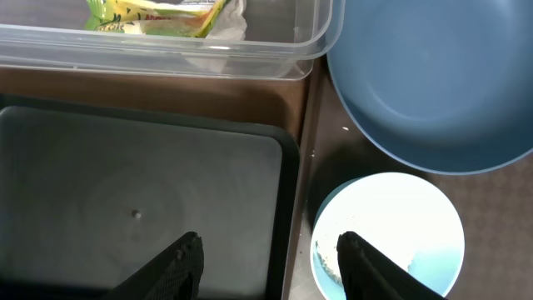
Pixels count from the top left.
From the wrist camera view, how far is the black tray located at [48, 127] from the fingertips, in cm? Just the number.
24
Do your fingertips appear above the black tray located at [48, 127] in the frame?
no
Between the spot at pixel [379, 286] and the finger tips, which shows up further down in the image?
the spot at pixel [379, 286]
